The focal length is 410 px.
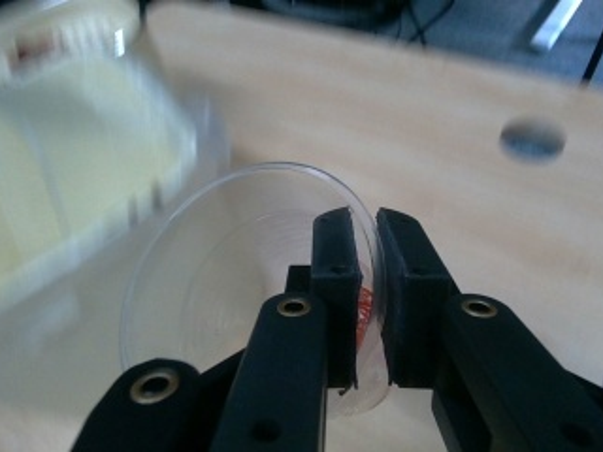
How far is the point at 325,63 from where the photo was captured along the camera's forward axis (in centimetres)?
44.9

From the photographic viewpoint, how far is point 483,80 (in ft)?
1.26

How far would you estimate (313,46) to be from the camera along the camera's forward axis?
1.552ft

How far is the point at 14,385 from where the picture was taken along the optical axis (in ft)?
0.94

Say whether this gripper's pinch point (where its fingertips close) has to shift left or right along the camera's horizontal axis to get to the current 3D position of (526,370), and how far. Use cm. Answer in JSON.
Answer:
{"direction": "right", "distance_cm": 1.7}

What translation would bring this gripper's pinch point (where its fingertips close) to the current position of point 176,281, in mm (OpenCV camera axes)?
(-67, 17, 65)

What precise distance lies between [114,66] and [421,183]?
230 mm

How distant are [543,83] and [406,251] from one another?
37.1 cm

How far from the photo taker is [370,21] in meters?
1.58

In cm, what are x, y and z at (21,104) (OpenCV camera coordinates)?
(-17.4, -7.6, 26.2)

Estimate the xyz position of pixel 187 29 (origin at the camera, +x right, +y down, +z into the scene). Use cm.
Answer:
(-15.2, -26.4, 55.4)

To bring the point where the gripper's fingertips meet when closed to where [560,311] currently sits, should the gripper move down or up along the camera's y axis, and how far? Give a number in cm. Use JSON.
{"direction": "down", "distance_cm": 4.7}

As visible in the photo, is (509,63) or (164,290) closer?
(164,290)

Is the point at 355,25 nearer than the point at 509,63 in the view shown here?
No

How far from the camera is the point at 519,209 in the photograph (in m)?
0.29

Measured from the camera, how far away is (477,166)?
1.065ft

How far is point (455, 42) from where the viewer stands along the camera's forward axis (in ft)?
4.70

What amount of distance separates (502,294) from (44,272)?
0.825 ft

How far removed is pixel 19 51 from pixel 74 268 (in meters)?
0.28

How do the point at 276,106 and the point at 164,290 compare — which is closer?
the point at 164,290

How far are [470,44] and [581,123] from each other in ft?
4.17

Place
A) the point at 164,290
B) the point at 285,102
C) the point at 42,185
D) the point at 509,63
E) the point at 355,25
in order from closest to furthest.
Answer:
the point at 164,290 < the point at 42,185 < the point at 285,102 < the point at 509,63 < the point at 355,25

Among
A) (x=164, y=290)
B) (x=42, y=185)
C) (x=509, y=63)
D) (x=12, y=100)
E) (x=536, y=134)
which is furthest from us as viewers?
(x=509, y=63)

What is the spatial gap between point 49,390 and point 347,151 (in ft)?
0.92

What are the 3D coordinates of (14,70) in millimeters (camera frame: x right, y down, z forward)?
(-226, -123, 333)

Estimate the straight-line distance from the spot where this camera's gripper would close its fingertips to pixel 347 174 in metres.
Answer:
0.24

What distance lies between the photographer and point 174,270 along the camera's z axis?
179mm
